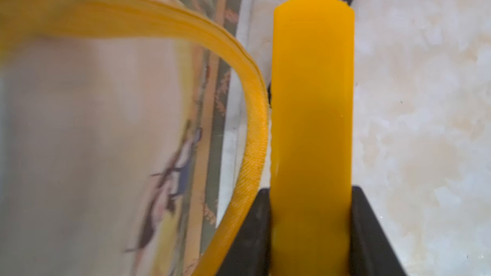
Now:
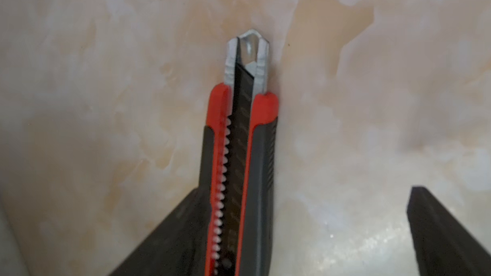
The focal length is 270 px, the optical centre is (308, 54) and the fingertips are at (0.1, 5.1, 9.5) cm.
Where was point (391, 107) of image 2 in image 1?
[405, 1]
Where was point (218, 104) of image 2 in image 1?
out of view
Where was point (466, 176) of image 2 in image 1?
[429, 37]
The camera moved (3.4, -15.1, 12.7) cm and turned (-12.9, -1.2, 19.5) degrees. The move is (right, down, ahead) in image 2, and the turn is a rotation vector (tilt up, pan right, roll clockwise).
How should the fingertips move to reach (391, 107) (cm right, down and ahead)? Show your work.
Match in image 1: (405, 1)
Lens distortion: small
Corrected for the turn = (405, 1) rotated by (12.9, 1.2, -19.5) degrees = (384, -100)
Shift in y = -100 - 107 = -207 px
Pixels from centre = -100 - 54 = -154 px
Depth = (focal length * move down - pixels from centre * move ahead) / shift = (270 * (-15.1) - (-154) * 12.7) / (-207) = (-4077 - (-1955.8)) / (-207) = -2121.2 / (-207) = 10.2 cm
Right of the camera = (x - centre x) * depth / focal length = (391 - 308) * 10.2 / 270 = 3.1 cm
Down from the camera = (y - centre y) * depth / focal length = (107 - 54) * 10.2 / 270 = 2.0 cm
Offset = (right, down, depth) - fingertips = (3.1, 2.0, 10.2) - (0.1, 5.1, 9.5) = (3.0, -3.1, 0.7) cm
Between the fingers? no
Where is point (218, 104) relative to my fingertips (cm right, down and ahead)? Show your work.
Match in image 1: out of view, so can't triangulate
Depth ~ 11.3 cm
Right of the camera ~ -3.8 cm
Down from the camera ~ 1.9 cm
Offset = (right, down, depth) - fingertips = (-3.8, 1.9, 11.3) - (0.1, 5.1, 9.5) = (-3.9, -3.2, 1.8) cm
Between the fingers? no
